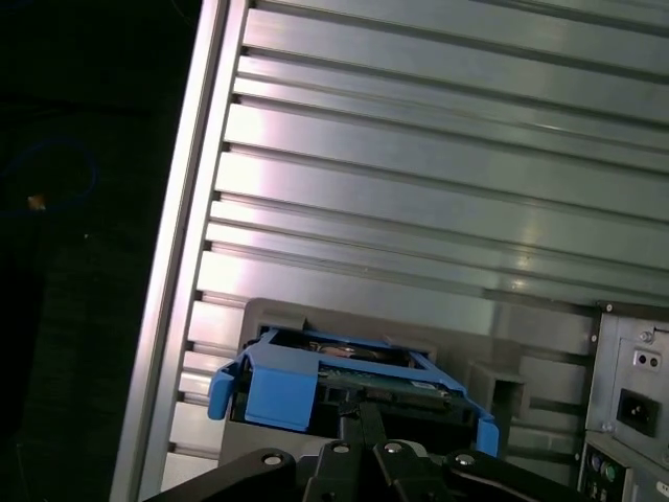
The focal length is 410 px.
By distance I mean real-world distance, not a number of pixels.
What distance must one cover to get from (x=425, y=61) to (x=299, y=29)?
0.344 feet

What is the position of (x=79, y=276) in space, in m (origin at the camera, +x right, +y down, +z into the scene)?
(-0.693, 0.056, 1.114)

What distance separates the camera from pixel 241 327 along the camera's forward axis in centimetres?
31.7

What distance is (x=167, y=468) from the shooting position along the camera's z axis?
1.039 feet

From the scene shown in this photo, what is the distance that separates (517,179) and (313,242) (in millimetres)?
172

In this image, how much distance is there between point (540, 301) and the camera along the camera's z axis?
0.33 meters

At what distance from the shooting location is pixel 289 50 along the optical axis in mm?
330

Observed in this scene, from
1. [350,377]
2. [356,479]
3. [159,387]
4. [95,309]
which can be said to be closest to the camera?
[356,479]

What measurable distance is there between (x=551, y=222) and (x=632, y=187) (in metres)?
0.07

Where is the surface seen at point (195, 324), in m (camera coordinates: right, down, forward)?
(-0.108, 0.053, 0.321)

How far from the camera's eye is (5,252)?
111.6 centimetres

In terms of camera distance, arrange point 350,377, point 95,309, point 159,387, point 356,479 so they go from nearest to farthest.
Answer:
point 356,479 < point 350,377 < point 159,387 < point 95,309

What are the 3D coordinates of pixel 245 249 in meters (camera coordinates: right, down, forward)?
(-0.071, -0.005, 0.326)

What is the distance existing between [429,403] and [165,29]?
1.29 m

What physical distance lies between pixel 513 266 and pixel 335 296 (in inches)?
5.69

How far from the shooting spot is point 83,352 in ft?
3.62

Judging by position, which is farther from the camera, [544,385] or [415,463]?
[544,385]

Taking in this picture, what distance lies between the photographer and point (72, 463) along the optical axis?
1.09 metres

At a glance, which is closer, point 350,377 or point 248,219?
point 350,377

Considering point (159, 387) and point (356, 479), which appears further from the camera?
point (159, 387)

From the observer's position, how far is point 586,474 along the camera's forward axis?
0.31 meters

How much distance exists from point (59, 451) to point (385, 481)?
4.359ft

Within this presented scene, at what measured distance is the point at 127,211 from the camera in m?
1.12
